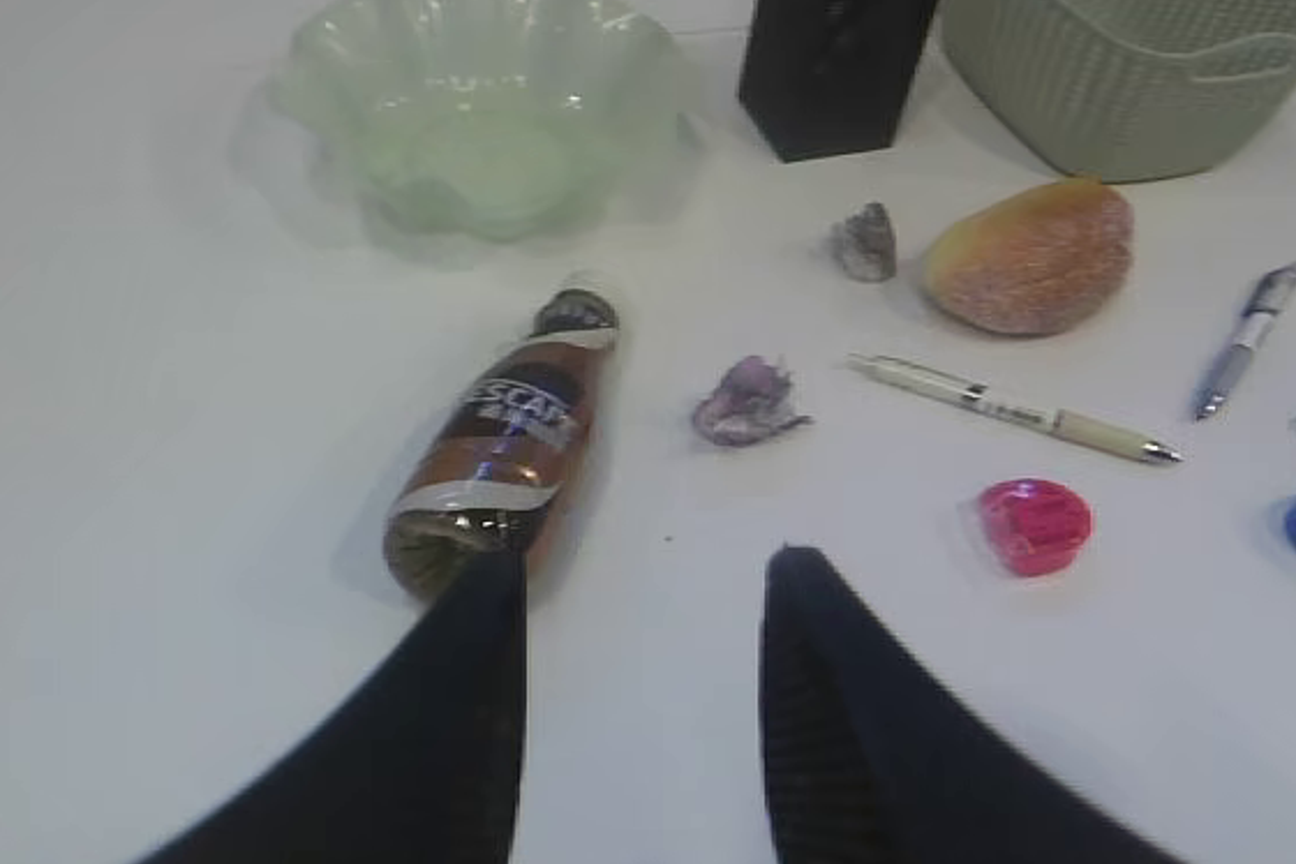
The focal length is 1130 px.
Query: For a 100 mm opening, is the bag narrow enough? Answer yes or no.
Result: I can't see the bag here.
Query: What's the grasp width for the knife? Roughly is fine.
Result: No knife in view, so I can't say.
